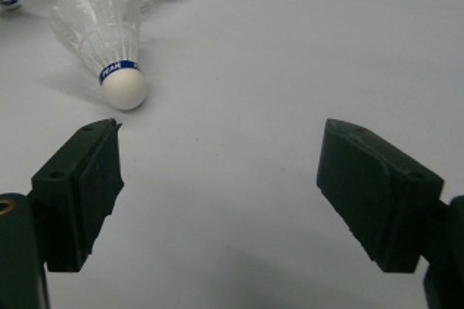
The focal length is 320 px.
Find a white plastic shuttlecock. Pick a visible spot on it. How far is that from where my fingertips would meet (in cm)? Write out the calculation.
Where the fingertips would meet: at (219, 151), depth: about 11.2 cm
White plastic shuttlecock: at (96, 11), depth: about 18.9 cm
Forward = object depth - fingertip depth = 18.9 - 11.2 = 7.7 cm
Right of the fingertips: about -6.6 cm
Down from the fingertips: about -7.8 cm
Straight-line distance = sqrt(forward^2 + right^2 + down^2) = sqrt(7.7^2 + (-6.6)^2 + (-7.8)^2) = 12.8 cm
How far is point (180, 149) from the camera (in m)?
0.169
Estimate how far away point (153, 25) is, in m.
0.263
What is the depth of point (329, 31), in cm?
23.0
